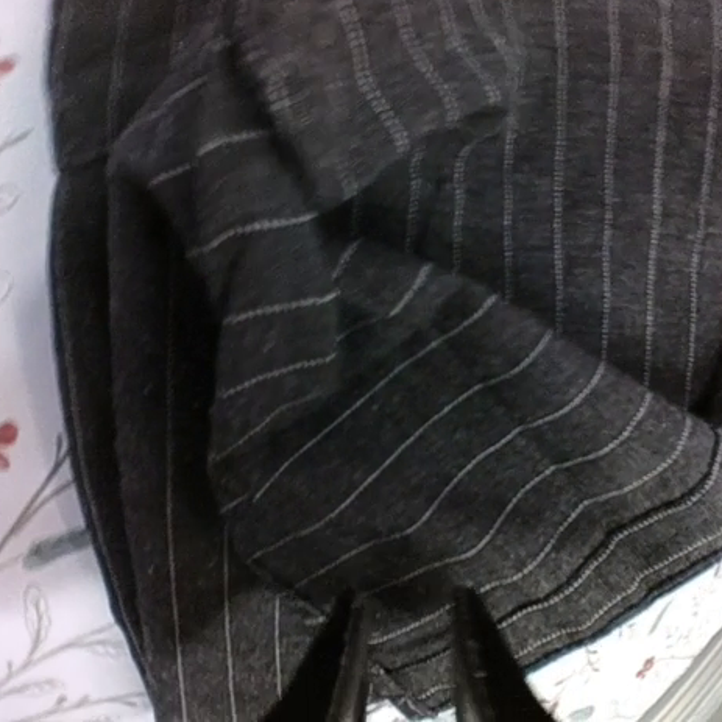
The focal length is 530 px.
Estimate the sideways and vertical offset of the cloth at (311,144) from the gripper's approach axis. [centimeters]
1.3cm left, 8.2cm up
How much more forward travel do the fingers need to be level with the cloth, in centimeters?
0.6cm
